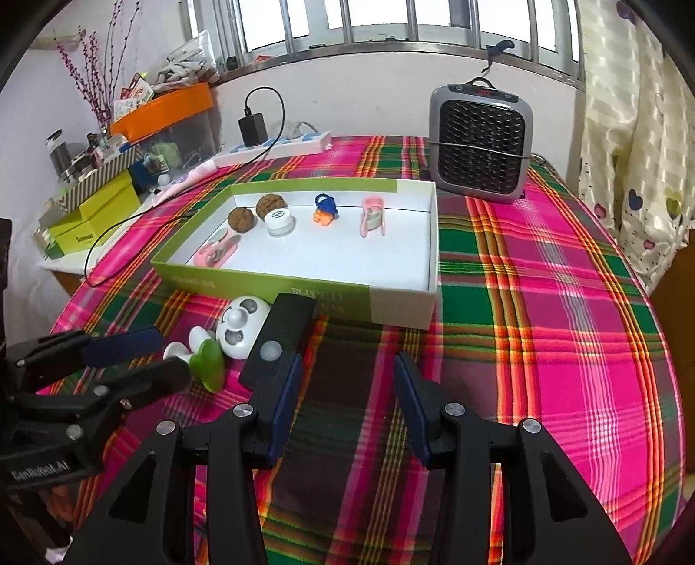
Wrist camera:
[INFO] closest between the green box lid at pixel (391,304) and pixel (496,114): The green box lid at pixel (391,304)
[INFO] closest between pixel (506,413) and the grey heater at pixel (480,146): Pixel (506,413)
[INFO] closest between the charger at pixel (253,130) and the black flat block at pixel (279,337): The black flat block
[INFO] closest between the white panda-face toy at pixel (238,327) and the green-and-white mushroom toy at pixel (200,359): The green-and-white mushroom toy
